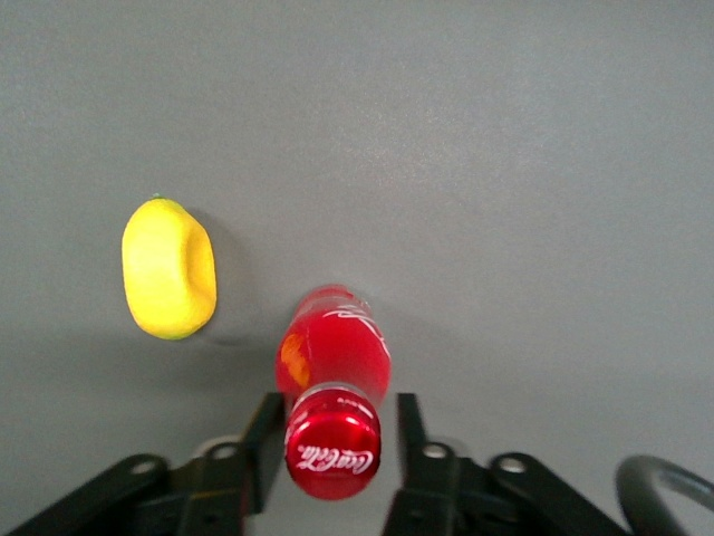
I need the 3D location of the bottle in the camera's coordinate frame (x right, y down, z forward). What is it in cm?
Answer: [-0.9, 2.9, 14.6]
